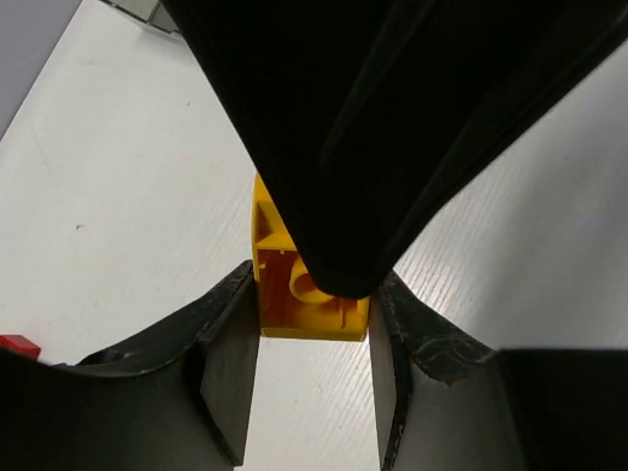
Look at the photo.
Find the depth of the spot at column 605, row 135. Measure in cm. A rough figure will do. 28 cm
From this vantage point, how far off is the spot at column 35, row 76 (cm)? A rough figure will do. 51 cm
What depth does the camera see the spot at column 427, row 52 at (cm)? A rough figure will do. 7 cm
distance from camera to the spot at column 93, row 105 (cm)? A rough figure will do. 47 cm
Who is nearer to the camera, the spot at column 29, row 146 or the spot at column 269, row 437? the spot at column 269, row 437
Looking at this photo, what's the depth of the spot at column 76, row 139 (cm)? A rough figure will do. 47 cm
